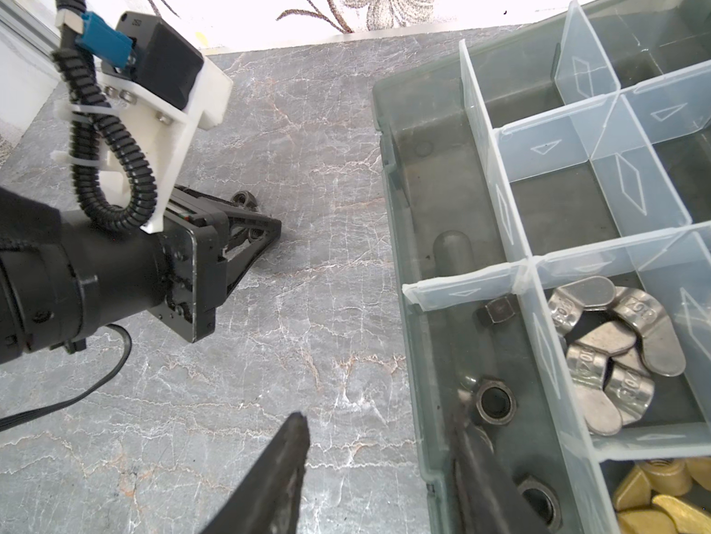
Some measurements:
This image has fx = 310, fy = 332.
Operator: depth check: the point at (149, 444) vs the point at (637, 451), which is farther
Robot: The point at (149, 444).
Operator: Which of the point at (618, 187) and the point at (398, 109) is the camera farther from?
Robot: The point at (398, 109).
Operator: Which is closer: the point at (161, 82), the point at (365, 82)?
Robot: The point at (161, 82).
